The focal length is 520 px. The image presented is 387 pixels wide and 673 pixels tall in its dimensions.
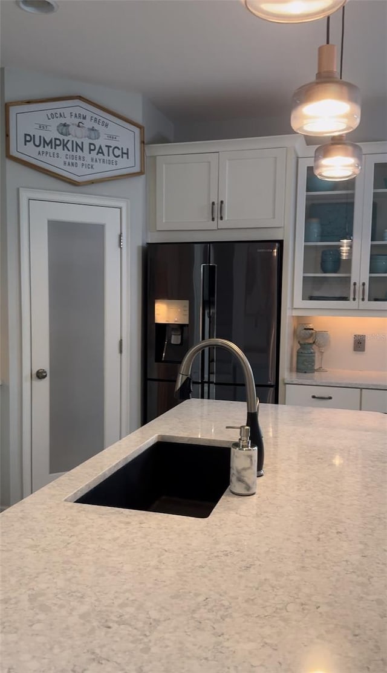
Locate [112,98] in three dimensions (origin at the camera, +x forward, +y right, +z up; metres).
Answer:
(3.36, -0.52, 1.53)

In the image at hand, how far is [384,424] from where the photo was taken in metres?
2.03

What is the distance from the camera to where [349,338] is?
151 inches

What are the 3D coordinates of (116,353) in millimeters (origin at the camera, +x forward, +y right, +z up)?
(3459, -511, -112)

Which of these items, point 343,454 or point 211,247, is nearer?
point 343,454

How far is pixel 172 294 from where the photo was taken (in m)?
3.43

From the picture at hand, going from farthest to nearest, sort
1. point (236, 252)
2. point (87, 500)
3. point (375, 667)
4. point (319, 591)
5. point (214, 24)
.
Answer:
point (236, 252) → point (214, 24) → point (87, 500) → point (319, 591) → point (375, 667)

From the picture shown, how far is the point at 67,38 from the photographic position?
2.65 meters

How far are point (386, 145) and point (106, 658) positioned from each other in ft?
11.3

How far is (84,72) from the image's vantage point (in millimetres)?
3084

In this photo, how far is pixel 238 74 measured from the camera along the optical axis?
10.0ft

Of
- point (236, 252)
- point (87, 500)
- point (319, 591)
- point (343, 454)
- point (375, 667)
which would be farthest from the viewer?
point (236, 252)

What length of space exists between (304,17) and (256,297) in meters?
2.30

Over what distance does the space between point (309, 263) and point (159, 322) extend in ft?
3.60

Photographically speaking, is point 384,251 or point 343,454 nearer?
point 343,454

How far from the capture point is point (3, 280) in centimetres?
312

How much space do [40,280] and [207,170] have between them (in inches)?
51.4

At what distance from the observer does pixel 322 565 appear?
98cm

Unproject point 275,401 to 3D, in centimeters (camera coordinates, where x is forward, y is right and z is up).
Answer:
(336, 53, -42)

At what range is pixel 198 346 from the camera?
138 cm

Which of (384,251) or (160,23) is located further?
(384,251)

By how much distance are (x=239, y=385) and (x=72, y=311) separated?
116cm

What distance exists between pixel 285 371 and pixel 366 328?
830 mm
